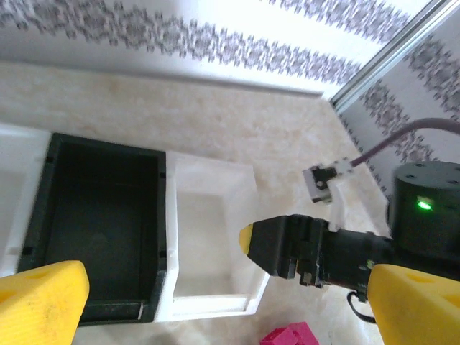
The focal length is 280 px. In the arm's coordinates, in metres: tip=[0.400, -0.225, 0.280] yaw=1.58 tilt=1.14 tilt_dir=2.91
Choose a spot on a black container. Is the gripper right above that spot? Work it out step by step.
Black container: pixel (98, 215)
Going straight down, the gripper lands at: (107, 344)
Gap right in the picture ≈ -0.043 m
Gap up in the picture ≈ 0.133 m
Picture right, in the arm's axes = (cos(yaw), sin(yaw)) = (cos(1.58), sin(1.58)) = (-0.009, 1.000)
Picture up, in the arm's axes = (-sin(yaw), cos(yaw)) = (-1.000, -0.009)
Move = gap right * picture right + gap up * picture up = -0.043 * (-0.009, 1.000) + 0.133 * (-1.000, -0.009) = (-0.133, -0.044) m
New position = tip + move = (0.400, -0.225) + (-0.133, -0.044) = (0.267, -0.269) m
Distance to move = sqrt((-0.133)^2 + (-0.044)^2) = 0.140 m
Lined up (within 0.02 m)? 0.140 >= 0.02, so no
